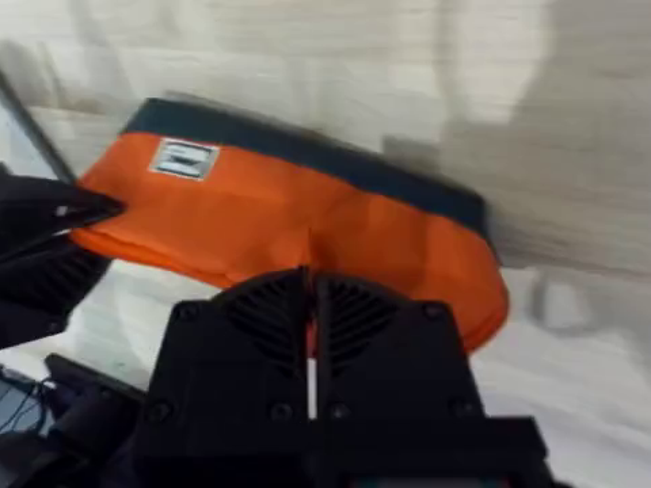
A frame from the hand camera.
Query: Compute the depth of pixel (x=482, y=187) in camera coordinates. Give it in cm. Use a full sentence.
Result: Seen from the camera, pixel (x=482, y=187) lies at a depth of 24.6 cm.
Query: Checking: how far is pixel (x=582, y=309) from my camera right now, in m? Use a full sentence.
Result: The distance from the camera to pixel (x=582, y=309) is 0.255 m.
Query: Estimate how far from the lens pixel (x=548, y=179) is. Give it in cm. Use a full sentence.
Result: Pixel (x=548, y=179) lies at roughly 23.2 cm from the camera.
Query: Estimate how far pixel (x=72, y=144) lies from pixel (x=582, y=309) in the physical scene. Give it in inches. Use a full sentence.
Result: From pixel (x=582, y=309) to pixel (x=72, y=144) it is 13.8 in.
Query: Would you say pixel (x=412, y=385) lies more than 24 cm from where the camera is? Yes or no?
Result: No
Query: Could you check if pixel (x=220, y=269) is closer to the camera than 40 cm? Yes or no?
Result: Yes
